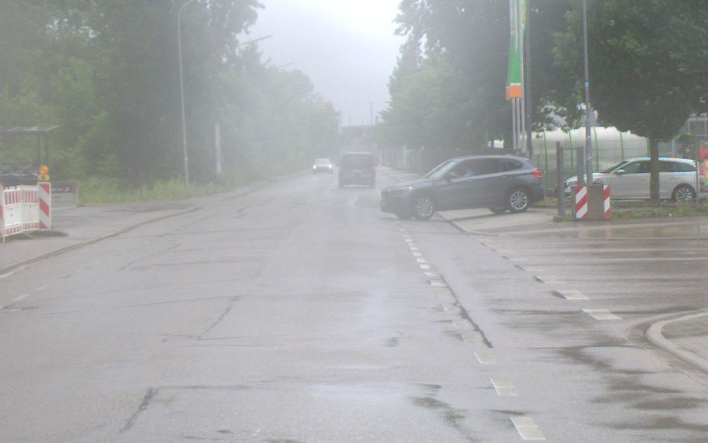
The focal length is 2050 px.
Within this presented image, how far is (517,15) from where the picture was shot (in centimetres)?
7205

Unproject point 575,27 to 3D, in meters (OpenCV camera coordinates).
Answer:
(7.78, -6.75, 71.71)

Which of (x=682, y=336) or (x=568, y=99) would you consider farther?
(x=568, y=99)

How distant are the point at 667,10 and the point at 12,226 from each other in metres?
16.1

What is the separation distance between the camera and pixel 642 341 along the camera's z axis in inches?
726

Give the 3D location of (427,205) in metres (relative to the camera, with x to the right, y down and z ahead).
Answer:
(1.93, -0.43, 53.92)

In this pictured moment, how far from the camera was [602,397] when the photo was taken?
13659 mm

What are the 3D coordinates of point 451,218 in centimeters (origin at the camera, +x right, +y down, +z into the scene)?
(259, -8, 5416)

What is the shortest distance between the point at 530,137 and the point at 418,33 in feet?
21.3

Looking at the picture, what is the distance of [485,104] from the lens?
76086 millimetres

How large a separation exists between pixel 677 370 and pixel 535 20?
170 ft

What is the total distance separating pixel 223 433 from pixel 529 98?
192 feet

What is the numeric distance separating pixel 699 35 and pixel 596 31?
13.3 m

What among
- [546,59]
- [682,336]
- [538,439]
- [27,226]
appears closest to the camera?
[538,439]

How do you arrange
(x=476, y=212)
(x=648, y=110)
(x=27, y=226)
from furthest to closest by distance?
(x=648, y=110) > (x=476, y=212) > (x=27, y=226)

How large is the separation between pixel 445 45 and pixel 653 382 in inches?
2297

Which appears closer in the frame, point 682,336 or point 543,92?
point 682,336

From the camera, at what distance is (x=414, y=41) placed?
2857 inches

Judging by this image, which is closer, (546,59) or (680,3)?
(680,3)

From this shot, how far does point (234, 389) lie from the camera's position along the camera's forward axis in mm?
14380

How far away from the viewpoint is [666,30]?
155 feet

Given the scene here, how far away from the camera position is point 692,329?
2027cm

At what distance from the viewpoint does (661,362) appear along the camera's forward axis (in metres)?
15.9
